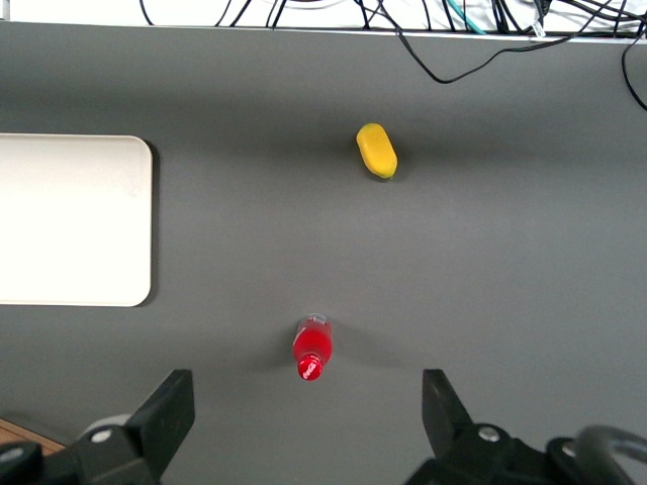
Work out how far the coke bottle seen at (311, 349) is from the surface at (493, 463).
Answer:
around 39.9 cm
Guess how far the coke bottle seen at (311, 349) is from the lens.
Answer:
around 47.1 cm
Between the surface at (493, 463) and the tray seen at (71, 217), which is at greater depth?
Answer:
the tray seen at (71, 217)
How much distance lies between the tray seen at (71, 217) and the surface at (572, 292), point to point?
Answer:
around 81.0 cm
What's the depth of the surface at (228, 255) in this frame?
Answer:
around 61.4 cm
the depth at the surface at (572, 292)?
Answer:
around 62.6 cm
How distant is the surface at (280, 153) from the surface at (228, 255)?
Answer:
around 18.0 cm
